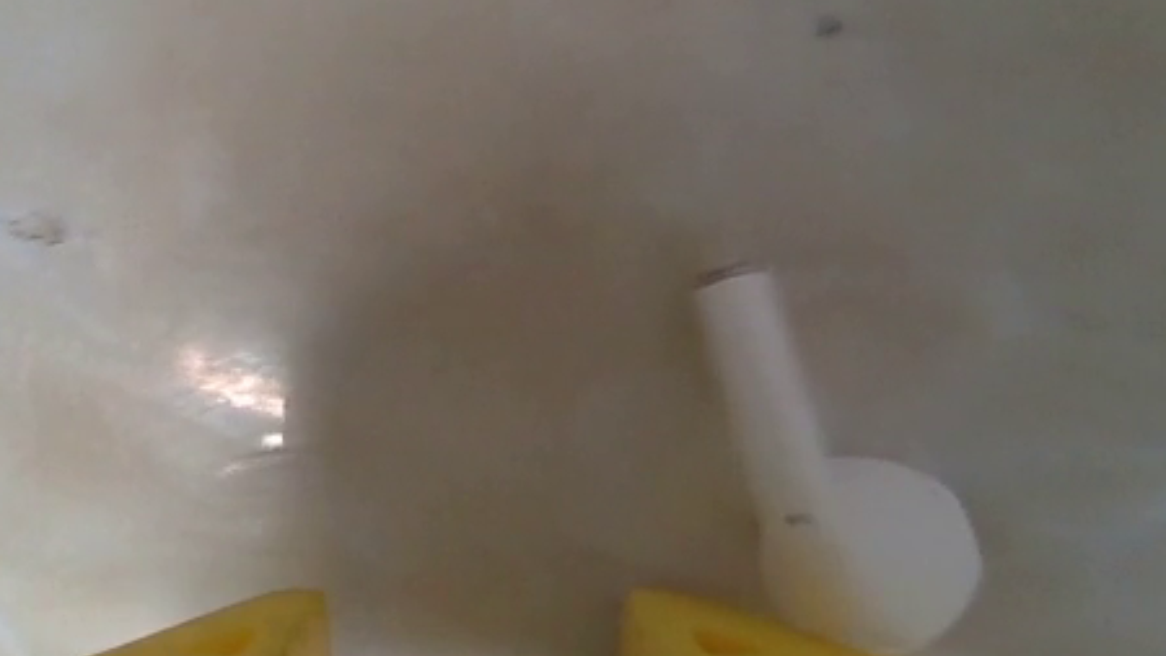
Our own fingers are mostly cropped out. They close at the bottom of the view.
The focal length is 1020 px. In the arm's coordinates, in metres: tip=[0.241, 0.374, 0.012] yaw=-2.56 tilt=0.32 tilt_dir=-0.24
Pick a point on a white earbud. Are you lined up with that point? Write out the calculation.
White earbud: pixel (869, 543)
Where the gripper would land: (483, 621)
Gap right in the picture ≈ 0.034 m
Gap up in the picture ≈ 0.012 m
Picture right, in the arm's axes = (cos(yaw), sin(yaw)) = (cos(-2.56), sin(-2.56)) = (-0.836, -0.549)
Picture up, in the arm's axes = (-sin(yaw), cos(yaw)) = (0.549, -0.836)
Move = gap right * picture right + gap up * picture up = 0.034 * (-0.836, -0.549) + 0.012 * (0.549, -0.836) = (-0.022, -0.029) m
Target = tip + move = (0.241, 0.374) + (-0.022, -0.029) = (0.219, 0.345) m
Length of the move = sqrt((-0.022)^2 + (-0.029)^2) = 0.036 m
Lined up (within 0.02 m)? 0.036 >= 0.02, so no
